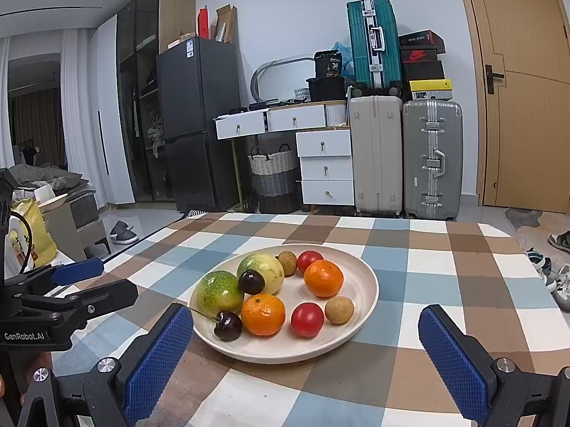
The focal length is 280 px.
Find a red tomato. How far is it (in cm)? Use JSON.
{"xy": [306, 320], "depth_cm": 24.6}
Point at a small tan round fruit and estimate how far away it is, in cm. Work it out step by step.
Location: (338, 309)
Opposite edges: (324, 310), (353, 310)
Span in the image = 353 − 324 = 29 px
Physical span ≈ 2.9 cm
Depth = focal length × physical span / span in the image = 280 × 2.9 / 29 = 28.0 cm
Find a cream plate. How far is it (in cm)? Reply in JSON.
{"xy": [254, 348], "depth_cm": 24.6}
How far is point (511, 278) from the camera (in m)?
0.293
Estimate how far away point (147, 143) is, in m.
2.454
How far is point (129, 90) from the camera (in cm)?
228.6
